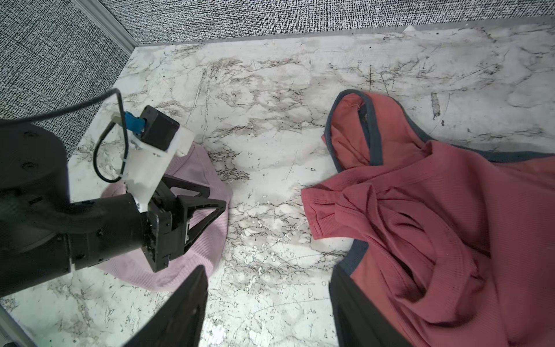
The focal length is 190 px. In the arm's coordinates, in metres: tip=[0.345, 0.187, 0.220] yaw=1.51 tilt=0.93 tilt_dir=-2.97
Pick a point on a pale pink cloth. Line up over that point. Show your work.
Pale pink cloth: at (191, 168)
Where the gripper would land: (310, 266)
Offset right in the image ≈ -0.206 m
Offset up in the image ≈ 0.159 m
Image right, in the arm's axes = (cos(yaw), sin(yaw)) = (cos(1.51), sin(1.51)) = (0.061, 0.998)
Image up, in the arm's axes = (-sin(yaw), cos(yaw)) = (-0.998, 0.061)
Move = offset right × image right + offset up × image up = -0.206 × (0.061, 0.998) + 0.159 × (-0.998, 0.061) = (-0.171, -0.196) m
New position = tip + move = (0.345, 0.187) + (-0.171, -0.196) = (0.174, -0.009) m
Distance to move = √((-0.171)² + (-0.196)²) = 0.260 m
Lined up before moving (within 0.02 m)? 0.260 ≥ 0.02, so no
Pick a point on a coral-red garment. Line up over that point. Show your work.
Coral-red garment: at (451, 217)
Where the gripper would land: (310, 266)
Offset right in the image ≈ 0.150 m
Offset up in the image ≈ 0.043 m
Image right, in the arm's axes = (cos(yaw), sin(yaw)) = (cos(1.51), sin(1.51)) = (0.061, 0.998)
Image up, in the arm's axes = (-sin(yaw), cos(yaw)) = (-0.998, 0.061)
Move = offset right × image right + offset up × image up = 0.150 × (0.061, 0.998) + 0.043 × (-0.998, 0.061) = (-0.034, 0.152) m
New position = tip + move = (0.345, 0.187) + (-0.034, 0.152) = (0.311, 0.339) m
Distance to move = √((-0.034)² + 0.152²) = 0.156 m
Lined up before moving (within 0.02 m)? 0.156 ≥ 0.02, so no
